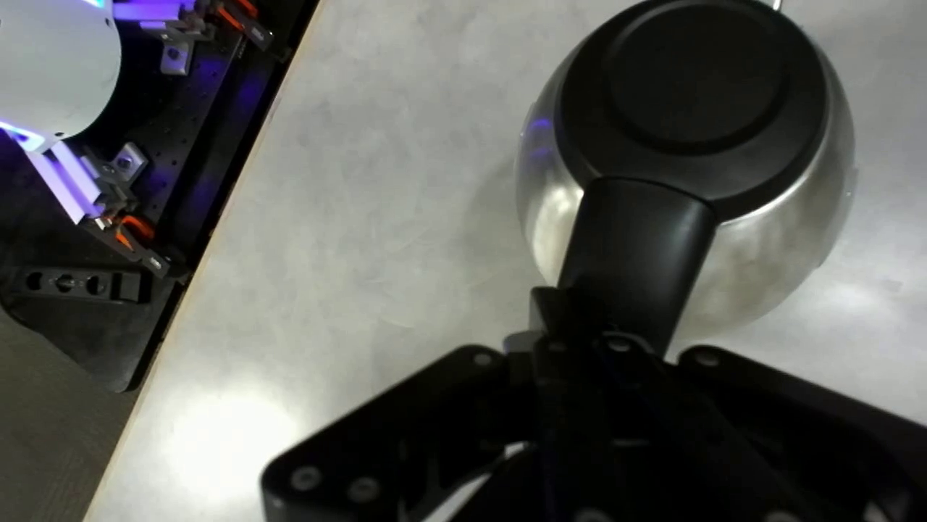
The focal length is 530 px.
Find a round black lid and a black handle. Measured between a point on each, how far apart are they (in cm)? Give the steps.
Round black lid: pixel (693, 98), depth ≈ 17.1 cm
Black handle: pixel (645, 225), depth ≈ 16.7 cm
Difference across the image ≈ 4.4 cm
Depth difference = 17.1 - 16.7 = 0.4 cm
Total distance = √(difference across the image² + depth difference²) = √(4.4² + 0.4²) = 4.4 cm
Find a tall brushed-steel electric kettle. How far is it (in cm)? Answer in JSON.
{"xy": [686, 172], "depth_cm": 16.6}
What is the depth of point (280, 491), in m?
0.08
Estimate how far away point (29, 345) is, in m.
1.57
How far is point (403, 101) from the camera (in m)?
0.45
